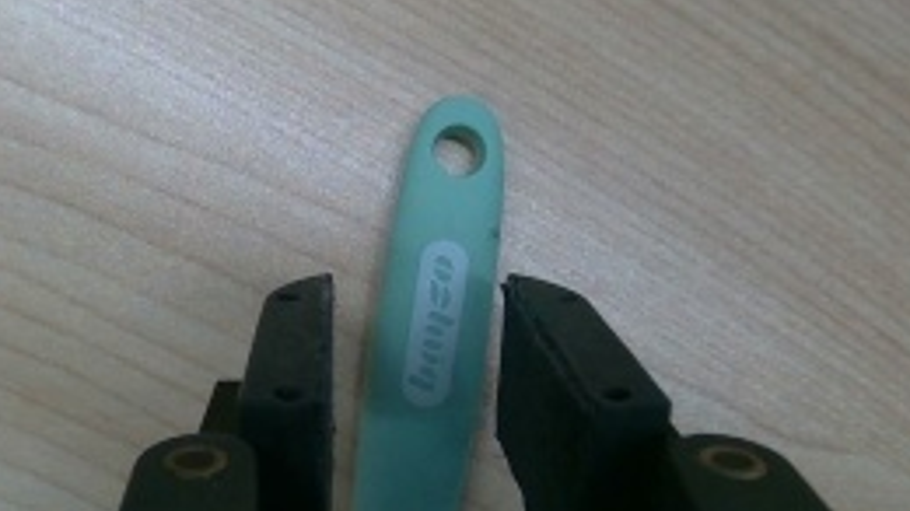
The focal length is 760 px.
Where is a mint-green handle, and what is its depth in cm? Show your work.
Pixel: (425, 351)
Opposite edges: (366, 399), (477, 413)
Size in the image = sqrt((477 - 366)^2 + (413 - 399)^2) = 112 px
True size ≈ 1.4 cm
Depth = focal length * true size / size in the image = 760 * 1.4 / 112 = 9.5 cm
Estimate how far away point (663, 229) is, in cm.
12.2
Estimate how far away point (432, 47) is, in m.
0.12
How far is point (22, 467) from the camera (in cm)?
11.8
